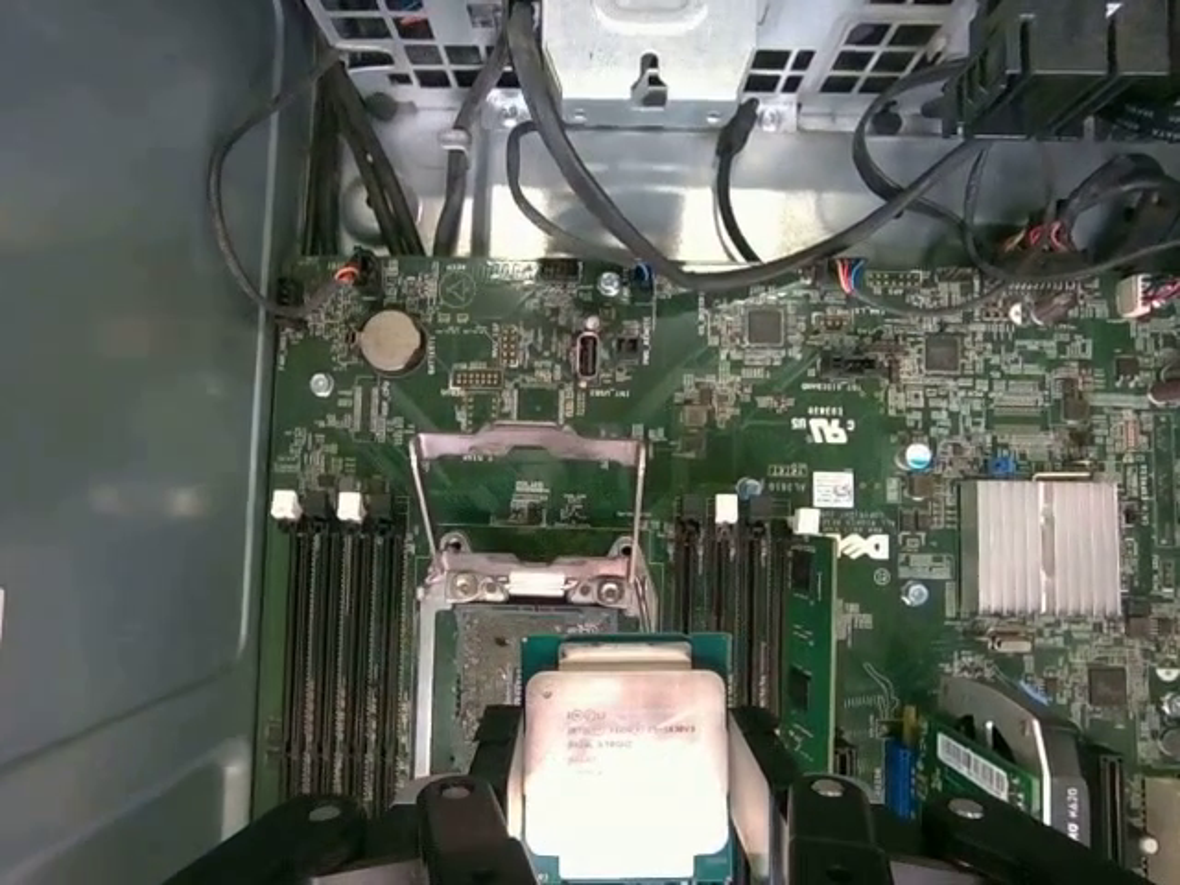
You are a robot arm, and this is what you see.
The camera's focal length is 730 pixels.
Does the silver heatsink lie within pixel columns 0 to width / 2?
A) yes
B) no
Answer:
B)
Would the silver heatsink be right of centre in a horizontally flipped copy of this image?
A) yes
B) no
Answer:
B)
